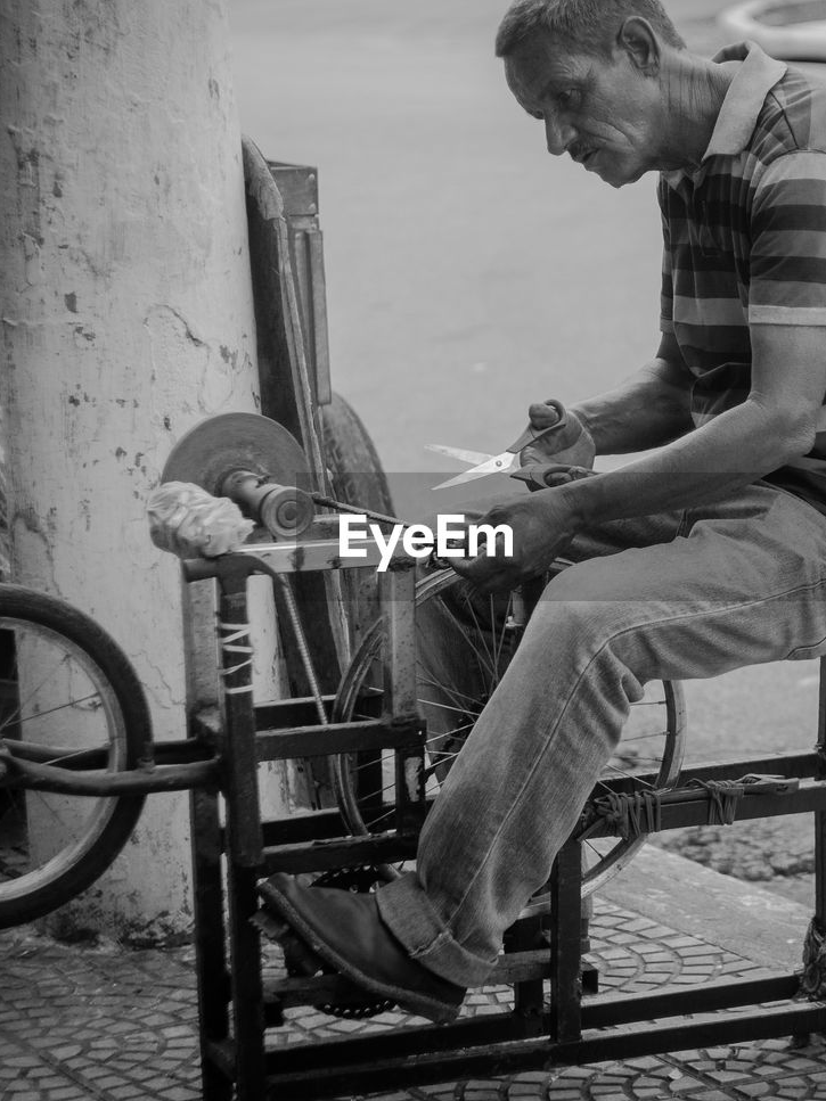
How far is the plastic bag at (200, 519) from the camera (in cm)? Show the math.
Opposite edges: (148, 522), (253, 522)
True size ≈ 14.5 cm
Size in the image = 253 − 148 = 105 px
Focal length ≈ 1890 px
Depth = focal length × true size ÷ size in the image = 1890 × 14.5 ÷ 105 = 261.0 cm
